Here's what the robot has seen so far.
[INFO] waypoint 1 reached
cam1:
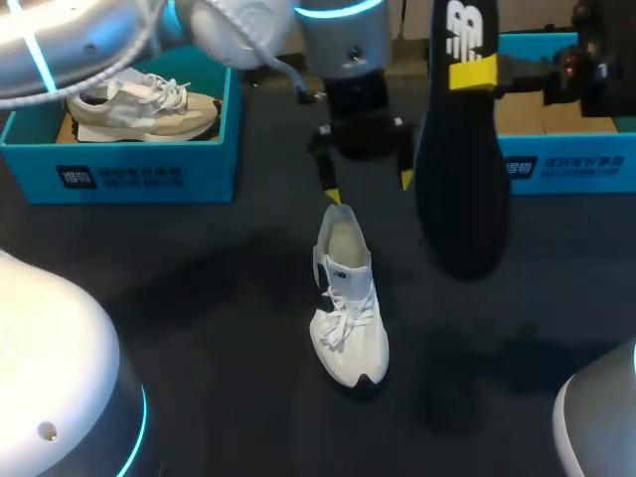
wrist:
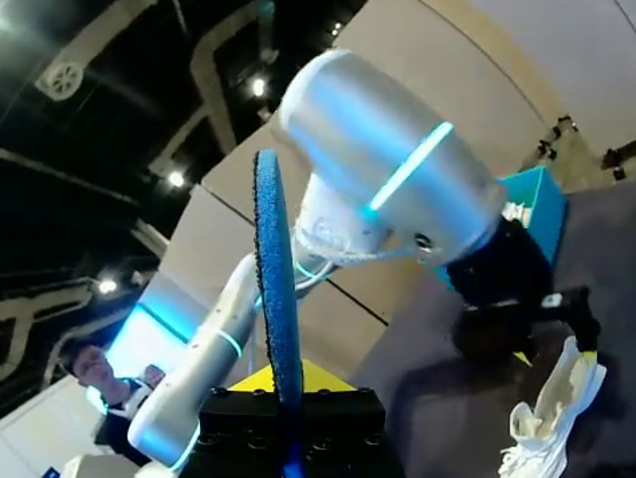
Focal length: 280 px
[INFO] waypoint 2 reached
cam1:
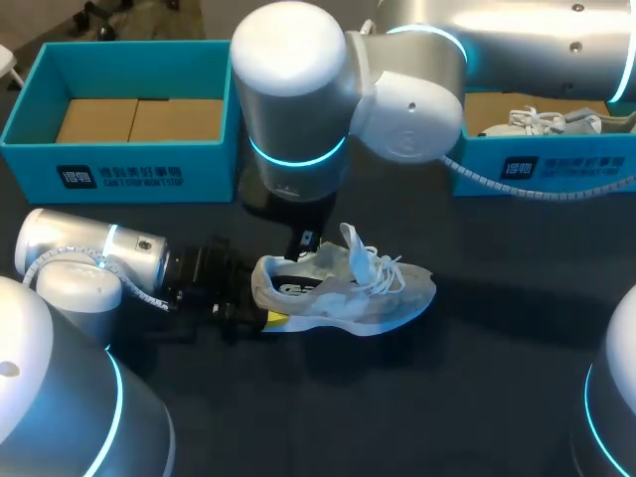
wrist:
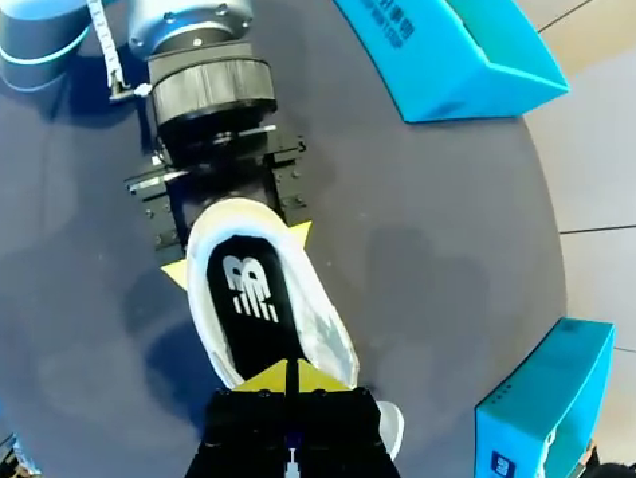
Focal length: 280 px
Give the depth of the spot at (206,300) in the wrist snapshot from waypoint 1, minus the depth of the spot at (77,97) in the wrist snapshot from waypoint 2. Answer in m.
1.715 m.
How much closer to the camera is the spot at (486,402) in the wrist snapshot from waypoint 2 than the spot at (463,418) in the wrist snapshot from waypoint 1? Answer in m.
0.144 m.
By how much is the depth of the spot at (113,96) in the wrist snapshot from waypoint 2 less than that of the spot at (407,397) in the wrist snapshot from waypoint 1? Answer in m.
0.519 m.
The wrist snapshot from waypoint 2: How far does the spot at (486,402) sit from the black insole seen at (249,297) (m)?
0.382 m.
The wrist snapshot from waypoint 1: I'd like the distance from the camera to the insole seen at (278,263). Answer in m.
0.074 m.
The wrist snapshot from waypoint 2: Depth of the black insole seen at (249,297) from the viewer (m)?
0.208 m.
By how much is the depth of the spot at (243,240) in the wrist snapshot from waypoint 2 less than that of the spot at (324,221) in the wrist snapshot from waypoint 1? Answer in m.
0.067 m.
